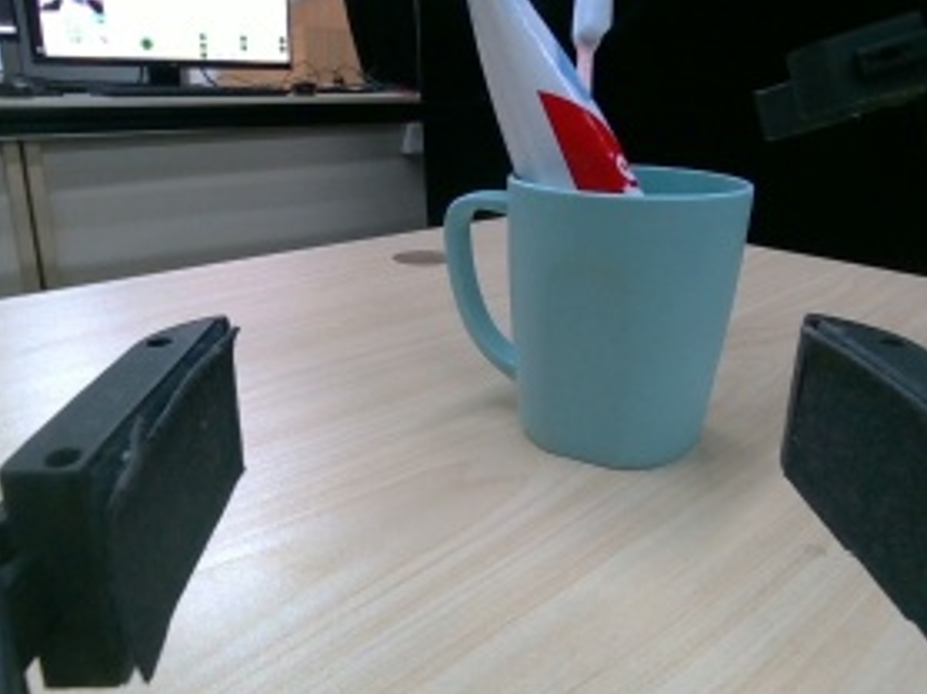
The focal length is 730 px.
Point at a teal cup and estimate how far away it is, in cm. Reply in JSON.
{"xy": [625, 261], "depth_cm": 24.3}
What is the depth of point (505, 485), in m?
0.253
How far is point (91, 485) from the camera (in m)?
0.064
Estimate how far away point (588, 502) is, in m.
0.243
